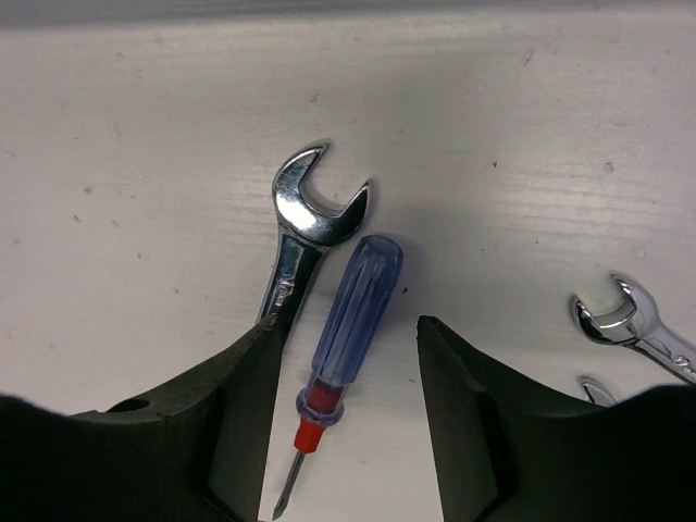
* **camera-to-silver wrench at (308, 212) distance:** 154 millimeters.
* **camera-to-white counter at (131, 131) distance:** 158 millimeters.
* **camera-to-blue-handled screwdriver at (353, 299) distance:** 151 millimeters.
